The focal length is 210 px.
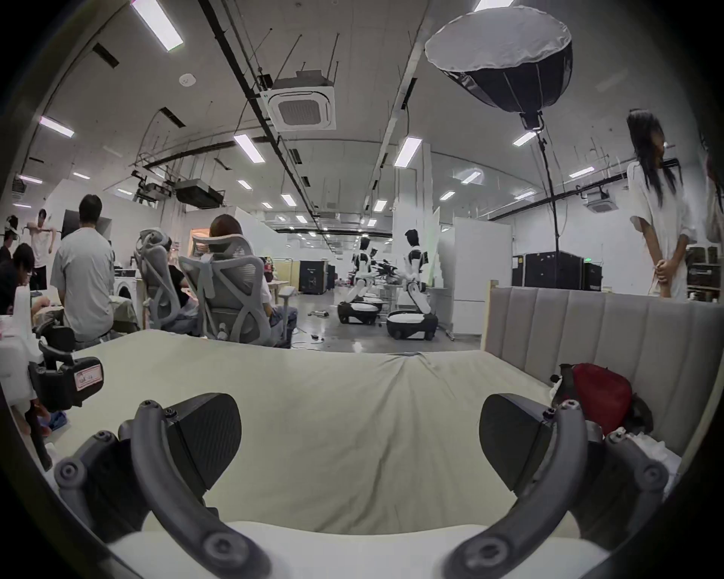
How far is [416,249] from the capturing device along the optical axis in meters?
2.792

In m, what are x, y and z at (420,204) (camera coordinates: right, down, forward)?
(1.661, -2.412, 5.647)

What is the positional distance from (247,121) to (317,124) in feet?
7.122

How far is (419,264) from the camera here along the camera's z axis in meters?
2.795

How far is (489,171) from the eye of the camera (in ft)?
19.580

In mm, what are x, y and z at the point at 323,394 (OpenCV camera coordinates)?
(-116, 312, 586)

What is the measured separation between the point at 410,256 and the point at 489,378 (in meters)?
2.292

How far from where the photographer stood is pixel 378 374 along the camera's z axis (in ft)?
2.468

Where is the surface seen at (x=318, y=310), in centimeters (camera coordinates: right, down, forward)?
(-99.6, 46.1, 481.8)

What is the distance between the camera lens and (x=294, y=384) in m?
0.632

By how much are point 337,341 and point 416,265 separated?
1413 mm

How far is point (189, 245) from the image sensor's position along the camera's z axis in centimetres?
561.1

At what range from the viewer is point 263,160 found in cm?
390.8

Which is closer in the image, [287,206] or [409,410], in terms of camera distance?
[409,410]

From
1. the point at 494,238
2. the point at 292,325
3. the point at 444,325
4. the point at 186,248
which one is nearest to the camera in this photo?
the point at 292,325

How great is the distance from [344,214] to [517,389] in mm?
8177

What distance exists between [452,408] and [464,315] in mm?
2662

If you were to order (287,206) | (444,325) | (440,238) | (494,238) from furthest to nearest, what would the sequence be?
(287,206)
(440,238)
(444,325)
(494,238)

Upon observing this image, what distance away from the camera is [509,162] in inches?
203.21

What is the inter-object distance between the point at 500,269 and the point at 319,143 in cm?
604.2

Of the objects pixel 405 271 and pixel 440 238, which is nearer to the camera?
pixel 405 271

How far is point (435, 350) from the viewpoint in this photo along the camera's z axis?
2397 mm

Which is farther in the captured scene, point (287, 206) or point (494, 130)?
point (287, 206)
